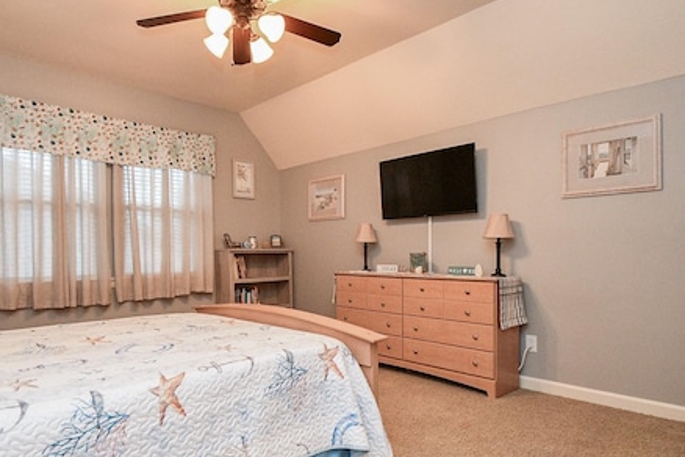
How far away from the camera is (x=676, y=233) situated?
293cm

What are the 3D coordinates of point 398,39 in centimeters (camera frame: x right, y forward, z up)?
(40, 352, 145)

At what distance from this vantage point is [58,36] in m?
3.09

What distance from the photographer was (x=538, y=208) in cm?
347

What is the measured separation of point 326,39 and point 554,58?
1.66 metres

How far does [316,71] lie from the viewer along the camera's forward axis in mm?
4008

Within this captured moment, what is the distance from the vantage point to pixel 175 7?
282 cm

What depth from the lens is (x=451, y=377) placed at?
3.45 metres

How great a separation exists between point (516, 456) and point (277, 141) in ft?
12.9

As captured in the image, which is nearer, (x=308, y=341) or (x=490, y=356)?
(x=308, y=341)

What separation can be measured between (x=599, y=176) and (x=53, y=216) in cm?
419

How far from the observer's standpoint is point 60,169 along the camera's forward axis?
3506 millimetres

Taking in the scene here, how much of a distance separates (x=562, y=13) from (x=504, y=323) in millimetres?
2043

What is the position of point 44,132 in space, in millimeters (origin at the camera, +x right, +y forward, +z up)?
(-2493, 3438, 802)

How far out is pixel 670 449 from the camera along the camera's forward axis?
7.98ft

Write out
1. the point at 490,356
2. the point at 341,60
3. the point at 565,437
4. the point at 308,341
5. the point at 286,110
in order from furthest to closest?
the point at 286,110 > the point at 341,60 > the point at 490,356 > the point at 565,437 > the point at 308,341

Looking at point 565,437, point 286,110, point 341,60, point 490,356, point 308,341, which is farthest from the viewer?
point 286,110

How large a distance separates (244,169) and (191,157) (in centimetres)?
74

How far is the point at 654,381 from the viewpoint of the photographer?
296cm

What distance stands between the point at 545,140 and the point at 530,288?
44.0 inches

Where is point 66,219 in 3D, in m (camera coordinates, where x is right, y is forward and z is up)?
(-2.38, 3.52, 0.07)

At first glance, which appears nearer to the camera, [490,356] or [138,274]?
[490,356]

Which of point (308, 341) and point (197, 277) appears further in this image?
point (197, 277)
